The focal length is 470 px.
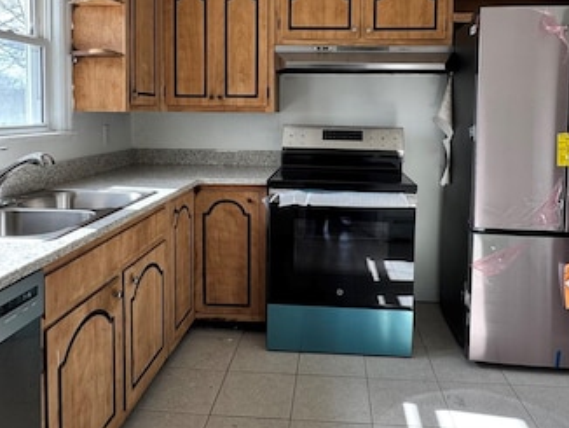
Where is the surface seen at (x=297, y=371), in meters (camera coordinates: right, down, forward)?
(0.07, 0.74, 2.43)

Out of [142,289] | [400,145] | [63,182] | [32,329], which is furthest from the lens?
[400,145]

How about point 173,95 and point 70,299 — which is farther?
point 173,95

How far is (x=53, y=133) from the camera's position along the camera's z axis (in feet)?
7.48

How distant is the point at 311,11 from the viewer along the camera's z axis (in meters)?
2.60

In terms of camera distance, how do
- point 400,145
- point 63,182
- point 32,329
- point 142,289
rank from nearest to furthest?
point 32,329 → point 142,289 → point 63,182 → point 400,145

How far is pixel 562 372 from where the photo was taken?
2.40 m

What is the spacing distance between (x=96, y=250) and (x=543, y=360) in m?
2.12

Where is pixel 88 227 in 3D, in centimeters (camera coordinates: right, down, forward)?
(-62, 3, 155)

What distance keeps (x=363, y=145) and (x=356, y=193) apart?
53 cm

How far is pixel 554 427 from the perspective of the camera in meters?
2.01

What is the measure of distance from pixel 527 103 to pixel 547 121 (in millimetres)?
120

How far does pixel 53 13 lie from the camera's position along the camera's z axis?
7.36 feet

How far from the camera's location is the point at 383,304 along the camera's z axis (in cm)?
249

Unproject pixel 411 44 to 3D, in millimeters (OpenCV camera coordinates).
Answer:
(750, -1006, 2587)

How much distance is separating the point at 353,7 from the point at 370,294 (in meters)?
1.62

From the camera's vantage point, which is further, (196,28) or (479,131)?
(196,28)

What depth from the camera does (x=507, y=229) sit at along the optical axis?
7.40ft

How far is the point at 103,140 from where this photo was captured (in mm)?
2790

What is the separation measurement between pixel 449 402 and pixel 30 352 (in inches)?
66.8

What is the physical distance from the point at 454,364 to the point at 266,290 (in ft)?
3.40

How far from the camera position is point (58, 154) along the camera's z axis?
7.68 feet

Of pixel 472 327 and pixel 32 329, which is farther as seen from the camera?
pixel 472 327
